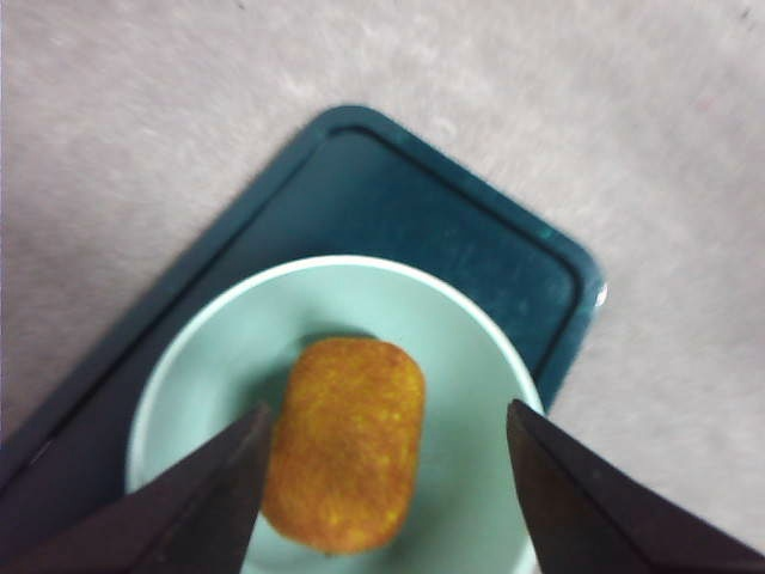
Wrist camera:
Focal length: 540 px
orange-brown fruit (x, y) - (344, 443)
